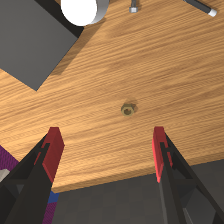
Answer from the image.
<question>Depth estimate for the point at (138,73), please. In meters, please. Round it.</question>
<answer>0.35</answer>
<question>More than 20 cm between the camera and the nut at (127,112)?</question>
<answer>yes</answer>
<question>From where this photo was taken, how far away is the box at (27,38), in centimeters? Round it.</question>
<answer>26</answer>
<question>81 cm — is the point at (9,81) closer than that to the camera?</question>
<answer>yes</answer>
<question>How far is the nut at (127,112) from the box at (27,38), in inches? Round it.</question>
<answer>9</answer>
